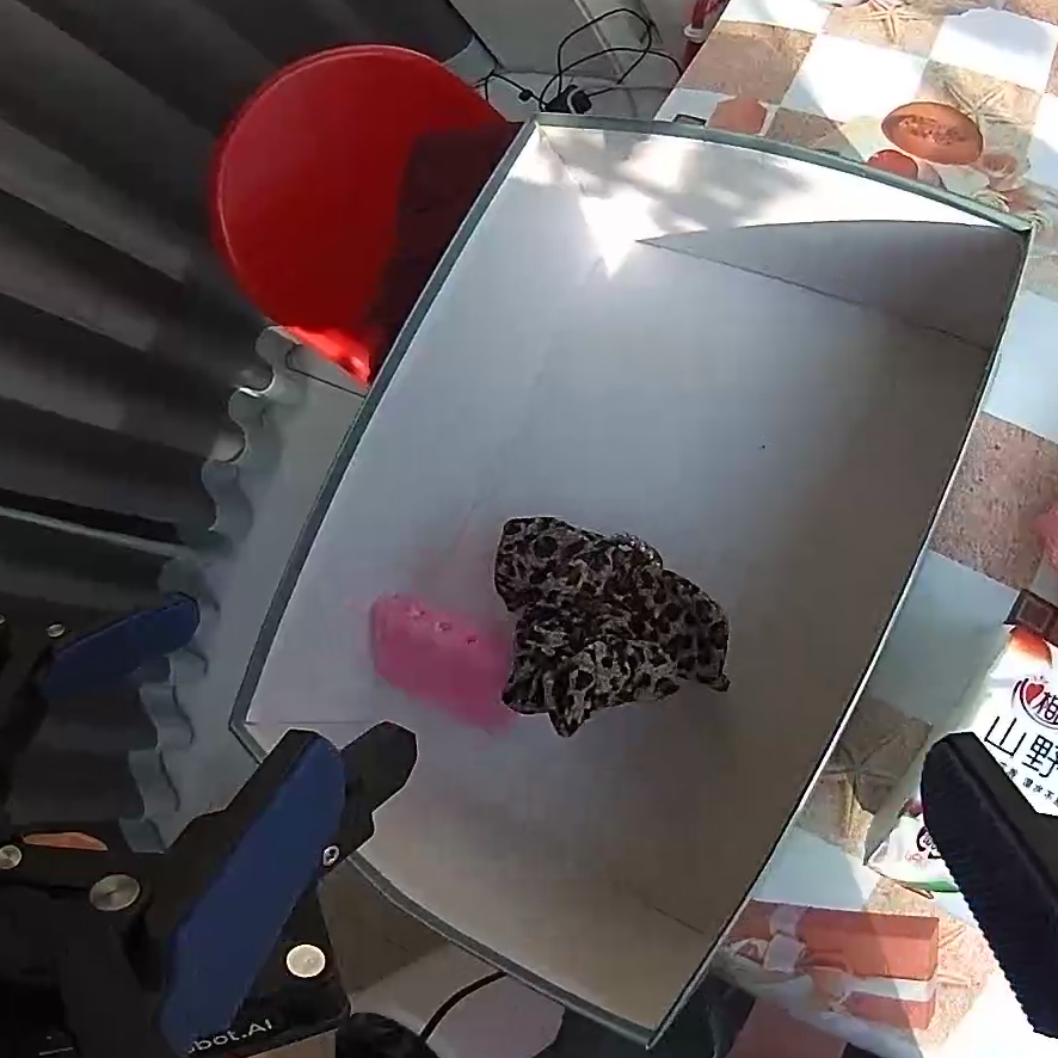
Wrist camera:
Which is it for the white box at [725, 351] to reach the red stool at [307, 168]: farther from the camera, or closer to it?
a: farther
b: closer
a
With the red stool at [307, 168] as the fixed target, is the white box at [725, 351] moved down or up in the image?
a: down
b: up
b
Based on the image, is the white box at [725, 351] more than 350 mm across?
a: No
b: Yes
a
Determine if the white box at [725, 351] sits right or left of the red stool at [307, 168] in the picture.
a: left
b: right
b
